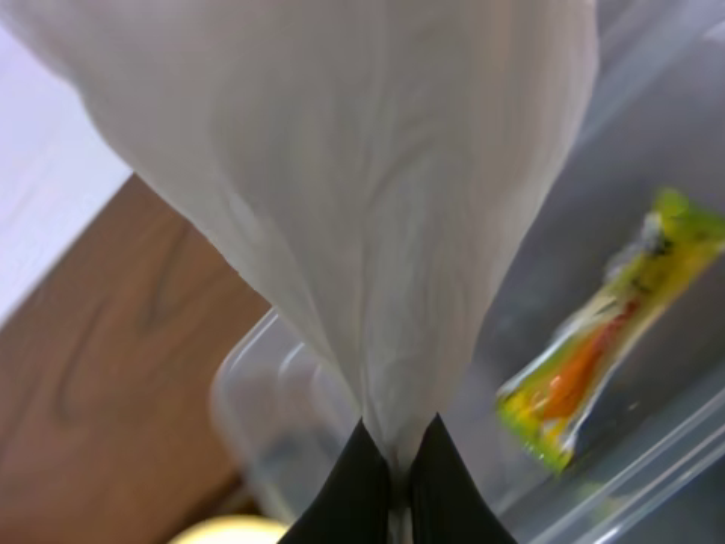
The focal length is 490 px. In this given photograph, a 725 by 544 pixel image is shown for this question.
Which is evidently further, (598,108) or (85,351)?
(85,351)

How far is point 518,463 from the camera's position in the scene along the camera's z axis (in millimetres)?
240

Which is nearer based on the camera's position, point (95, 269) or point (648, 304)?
point (648, 304)

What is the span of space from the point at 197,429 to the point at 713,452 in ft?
0.967

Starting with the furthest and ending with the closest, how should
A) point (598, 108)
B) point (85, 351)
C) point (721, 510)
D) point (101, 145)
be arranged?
point (85, 351), point (101, 145), point (598, 108), point (721, 510)

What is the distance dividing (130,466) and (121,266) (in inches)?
5.69

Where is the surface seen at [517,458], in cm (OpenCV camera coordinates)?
(7.8, 9.4, 24.1)

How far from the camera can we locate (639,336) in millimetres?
213

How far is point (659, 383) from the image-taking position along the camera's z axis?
0.721 ft

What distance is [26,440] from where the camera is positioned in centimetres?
39.5

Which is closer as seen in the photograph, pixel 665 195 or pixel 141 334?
pixel 665 195

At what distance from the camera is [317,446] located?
0.290 meters

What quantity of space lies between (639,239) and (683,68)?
0.301 ft

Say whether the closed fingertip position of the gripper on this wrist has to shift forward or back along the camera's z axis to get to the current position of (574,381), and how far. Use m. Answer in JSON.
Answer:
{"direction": "forward", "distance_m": 0.124}

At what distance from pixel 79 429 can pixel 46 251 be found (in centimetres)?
13.9

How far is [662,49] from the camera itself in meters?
0.236

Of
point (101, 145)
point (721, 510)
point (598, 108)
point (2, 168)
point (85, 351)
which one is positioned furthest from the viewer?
point (85, 351)

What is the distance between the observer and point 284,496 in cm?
29.4

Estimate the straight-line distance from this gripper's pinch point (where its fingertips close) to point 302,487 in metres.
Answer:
0.220

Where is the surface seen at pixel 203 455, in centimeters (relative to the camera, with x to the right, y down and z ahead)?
(-10.3, 12.0, 32.6)

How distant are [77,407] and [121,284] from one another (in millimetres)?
97

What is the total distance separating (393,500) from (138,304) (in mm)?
349

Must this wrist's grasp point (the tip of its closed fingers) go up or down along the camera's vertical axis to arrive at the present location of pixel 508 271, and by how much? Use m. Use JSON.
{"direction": "up", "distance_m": 0.035}

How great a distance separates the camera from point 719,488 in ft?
0.678

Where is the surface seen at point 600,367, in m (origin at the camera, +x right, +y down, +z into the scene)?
(0.109, 0.044, 0.217)

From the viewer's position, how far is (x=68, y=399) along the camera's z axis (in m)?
0.384

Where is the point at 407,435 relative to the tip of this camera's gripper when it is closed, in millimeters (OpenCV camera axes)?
(1, -8, -15)
